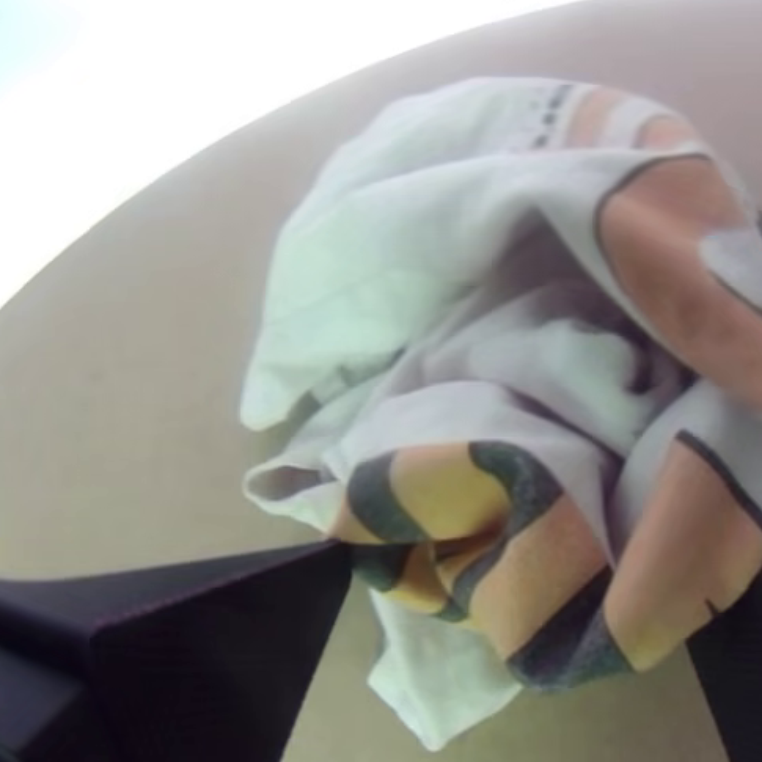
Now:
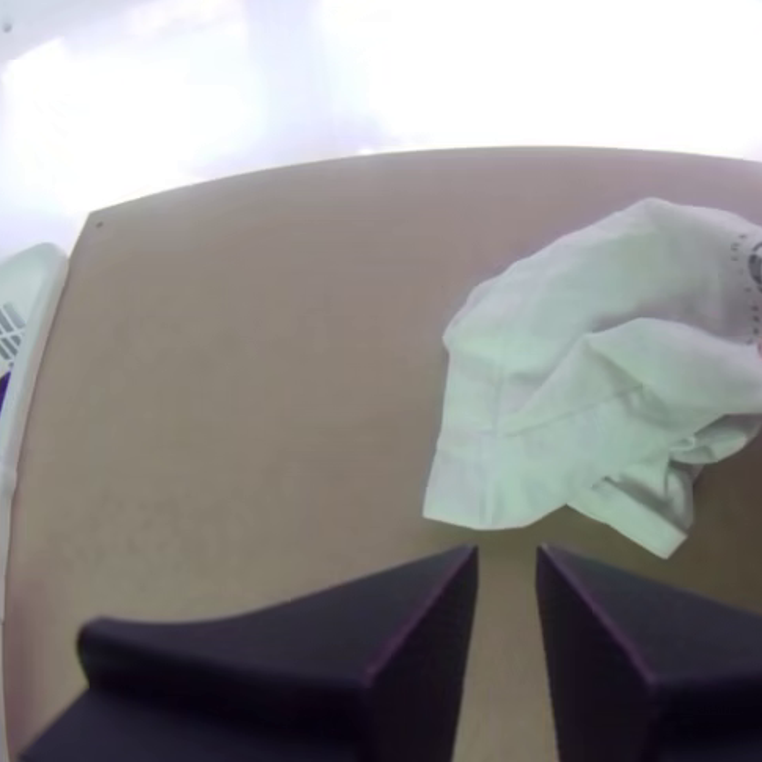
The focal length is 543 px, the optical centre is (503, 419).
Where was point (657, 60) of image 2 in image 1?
out of view
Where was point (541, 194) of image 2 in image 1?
[328, 123]
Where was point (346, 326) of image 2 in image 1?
[183, 315]
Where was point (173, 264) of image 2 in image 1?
[44, 339]
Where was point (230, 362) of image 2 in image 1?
[103, 393]
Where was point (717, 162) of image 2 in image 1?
[501, 23]
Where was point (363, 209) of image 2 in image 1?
[178, 213]
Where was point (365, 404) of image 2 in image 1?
[212, 372]
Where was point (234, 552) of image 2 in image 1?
[146, 551]
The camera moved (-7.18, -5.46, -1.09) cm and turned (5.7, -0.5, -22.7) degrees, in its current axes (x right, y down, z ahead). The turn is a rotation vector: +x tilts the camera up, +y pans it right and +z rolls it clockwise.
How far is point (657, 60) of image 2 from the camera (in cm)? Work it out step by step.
Match in image 1: out of view, so can't triangulate
Estimated depth ≈ 56.8 cm
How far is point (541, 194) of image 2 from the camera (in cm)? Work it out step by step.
Match in image 1: (328, 123)
Lens distortion: too large to triangulate
Estimated depth ≈ 40.6 cm
